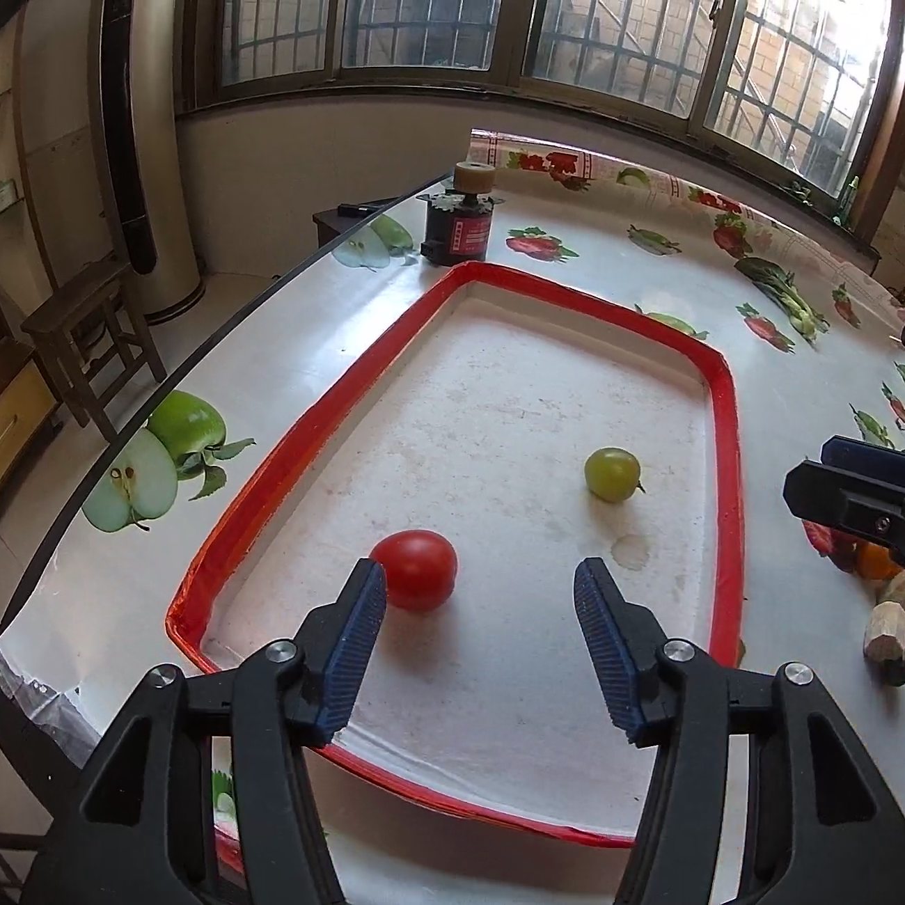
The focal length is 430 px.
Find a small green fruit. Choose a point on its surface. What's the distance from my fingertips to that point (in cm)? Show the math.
Where the fingertips would meet: at (477, 568), depth ≈ 13.1 cm
Small green fruit: at (612, 474), depth ≈ 19.5 cm
Forward = object depth - fingertip depth = 19.5 - 13.1 = 6.4 cm
Right of the fingertips ≈ 6.3 cm
Down from the fingertips ≈ -2.7 cm
Total distance = √(forward² + right² + down²) = √(6.4² + 6.3² + (-2.7)²) = 9.4 cm
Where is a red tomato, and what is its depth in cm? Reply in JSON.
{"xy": [418, 569], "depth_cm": 14.7}
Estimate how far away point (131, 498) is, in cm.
15.8
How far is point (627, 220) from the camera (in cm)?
51.2
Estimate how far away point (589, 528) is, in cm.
19.8
